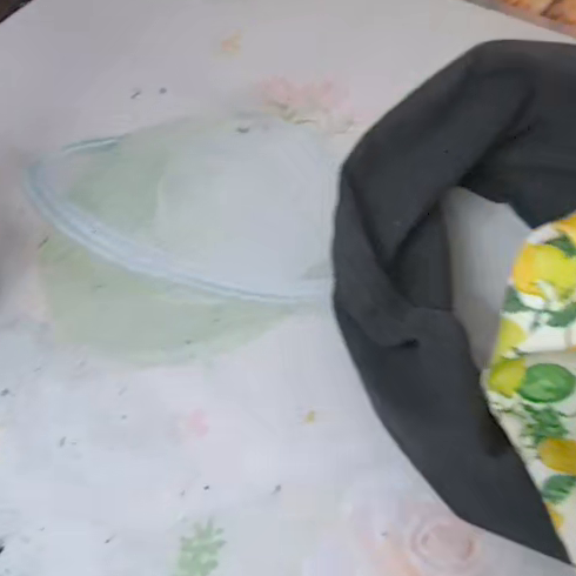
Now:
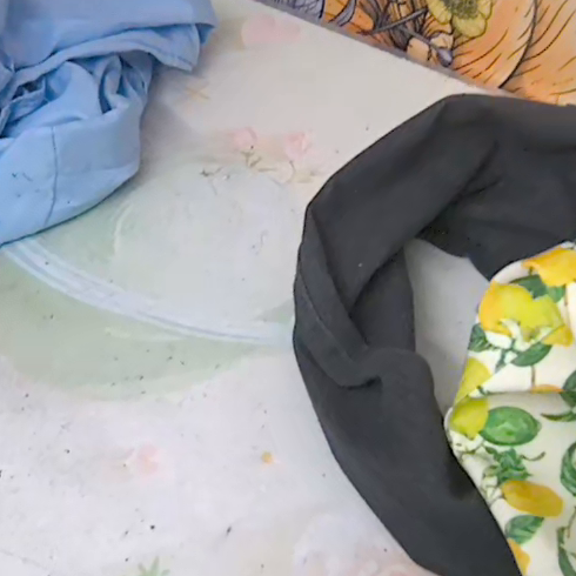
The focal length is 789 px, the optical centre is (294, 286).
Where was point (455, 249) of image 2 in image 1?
[495, 196]
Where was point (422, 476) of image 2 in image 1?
[460, 436]
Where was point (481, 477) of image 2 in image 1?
[518, 437]
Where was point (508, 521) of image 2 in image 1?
[544, 481]
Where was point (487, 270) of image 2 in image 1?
[526, 219]
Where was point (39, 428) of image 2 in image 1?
[96, 395]
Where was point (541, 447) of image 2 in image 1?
out of view
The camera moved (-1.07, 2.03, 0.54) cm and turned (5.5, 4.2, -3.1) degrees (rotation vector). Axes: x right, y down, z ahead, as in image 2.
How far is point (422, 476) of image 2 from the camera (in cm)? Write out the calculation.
In image 1: (460, 436)
Lens distortion: small, but non-square pixels can throw off triangulation
Depth ≈ 31.0 cm
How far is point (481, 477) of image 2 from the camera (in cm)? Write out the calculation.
In image 1: (518, 437)
Lens distortion: small, but non-square pixels can throw off triangulation
Depth ≈ 30.4 cm
